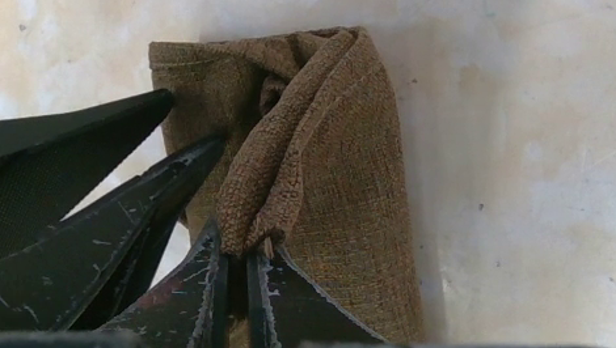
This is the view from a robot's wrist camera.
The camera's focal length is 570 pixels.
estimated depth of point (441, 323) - 19.0 cm
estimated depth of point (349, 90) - 15.4 cm
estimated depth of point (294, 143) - 13.8 cm
